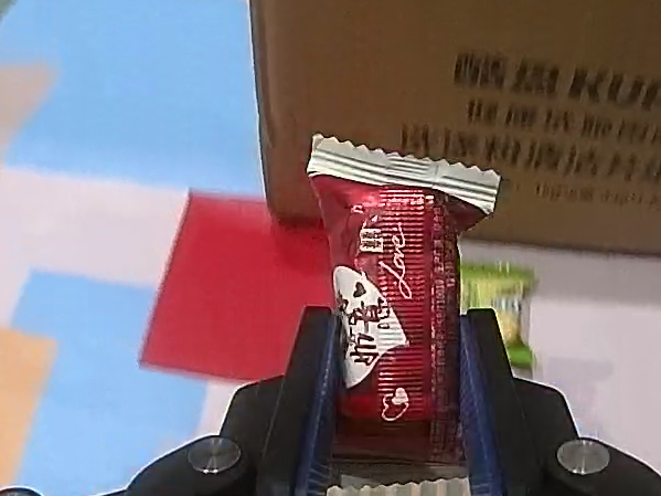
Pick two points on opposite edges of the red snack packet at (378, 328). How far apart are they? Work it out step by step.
Real span ≈ 5.1 cm
Edges: (359, 450), (406, 156)
Span in the image = sqrt((406 - 359)^2 + (450 - 156)^2) = 298 px
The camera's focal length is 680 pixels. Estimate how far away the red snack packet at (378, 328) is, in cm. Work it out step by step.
Depth = focal length * real span / span in the image = 680 * 5.1 / 298 = 11.6 cm
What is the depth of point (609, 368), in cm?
24.5
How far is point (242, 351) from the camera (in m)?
0.24
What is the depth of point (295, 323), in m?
0.25
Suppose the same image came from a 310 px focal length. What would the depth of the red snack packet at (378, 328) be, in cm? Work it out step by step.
Depth = focal length * real span / span in the image = 310 * 5.1 / 298 = 5.3 cm
